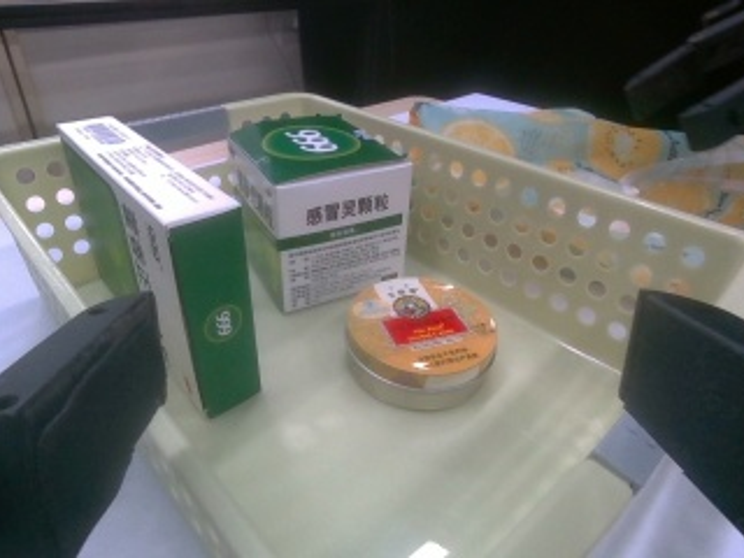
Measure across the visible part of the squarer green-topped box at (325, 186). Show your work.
Physical size: about 11.0 cm
Edges: (313, 117), (345, 295)
Size in pixels = sqrt((345 - 313)^2 + (295 - 117)^2) = 181 px
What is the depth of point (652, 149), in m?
0.40
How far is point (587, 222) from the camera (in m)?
0.23
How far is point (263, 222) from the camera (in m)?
0.26
